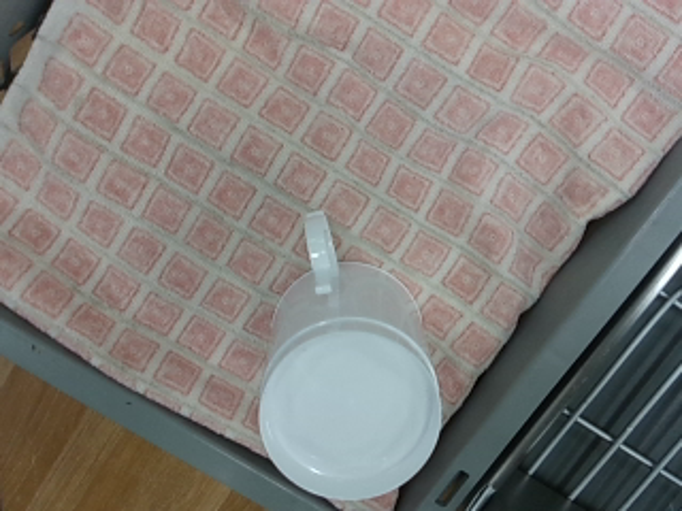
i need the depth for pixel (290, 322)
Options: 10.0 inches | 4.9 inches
10.0 inches
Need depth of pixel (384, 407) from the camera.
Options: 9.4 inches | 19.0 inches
9.4 inches
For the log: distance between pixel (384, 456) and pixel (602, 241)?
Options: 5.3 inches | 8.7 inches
5.3 inches
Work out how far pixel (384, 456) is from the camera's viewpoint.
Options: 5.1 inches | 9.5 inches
9.5 inches
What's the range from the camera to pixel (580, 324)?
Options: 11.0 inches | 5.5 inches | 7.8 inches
11.0 inches
